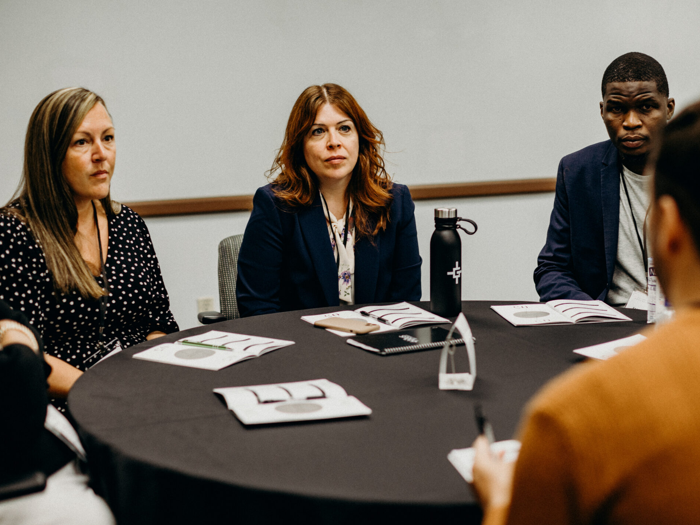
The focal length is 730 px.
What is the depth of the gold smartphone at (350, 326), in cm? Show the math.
Opposite edges: (318, 320), (376, 330)
Real size across the view ≈ 15.4 cm
Apparent size = sqrt((376 - 318)^2 + (330 - 320)^2) = 59 px
Depth = focal length * real size / apparent size = 730 * 15.4 / 59 = 190.5 cm
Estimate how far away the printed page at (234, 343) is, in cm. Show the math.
Opposite edges: (175, 342), (293, 342)
Real size across the view ≈ 29.1 cm
Apparent size = 293 - 175 = 118 px
Depth = focal length * real size / apparent size = 730 * 29.1 / 118 = 180.0 cm
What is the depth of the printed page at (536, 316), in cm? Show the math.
Opposite edges: (491, 307), (572, 322)
Real size across the view ≈ 23.2 cm
Apparent size = sqrt((572 - 491)^2 + (322 - 307)^2) = 82 px
Depth = focal length * real size / apparent size = 730 * 23.2 / 82 = 206.5 cm
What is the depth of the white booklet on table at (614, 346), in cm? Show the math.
Opposite edges: (577, 353), (646, 336)
Real size across the view ≈ 16.3 cm
Apparent size = sqrt((646 - 577)^2 + (353 - 336)^2) = 71 px
Depth = focal length * real size / apparent size = 730 * 16.3 / 71 = 167.6 cm
